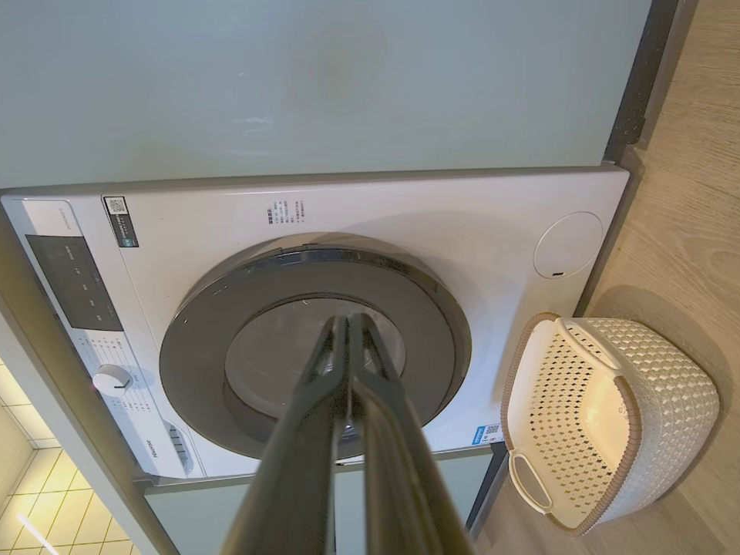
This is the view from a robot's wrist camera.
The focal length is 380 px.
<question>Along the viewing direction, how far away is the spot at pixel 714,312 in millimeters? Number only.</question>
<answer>468</answer>
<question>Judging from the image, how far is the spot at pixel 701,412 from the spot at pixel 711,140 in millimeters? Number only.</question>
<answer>329</answer>
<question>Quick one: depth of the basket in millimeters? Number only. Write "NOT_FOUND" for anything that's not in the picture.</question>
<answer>438</answer>
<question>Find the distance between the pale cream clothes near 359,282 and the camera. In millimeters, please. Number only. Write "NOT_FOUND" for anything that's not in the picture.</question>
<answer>NOT_FOUND</answer>
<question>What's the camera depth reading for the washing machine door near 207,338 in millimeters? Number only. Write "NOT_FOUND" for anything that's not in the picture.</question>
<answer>541</answer>
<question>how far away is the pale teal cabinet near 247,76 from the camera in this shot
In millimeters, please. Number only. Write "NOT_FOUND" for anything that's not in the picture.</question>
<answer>394</answer>
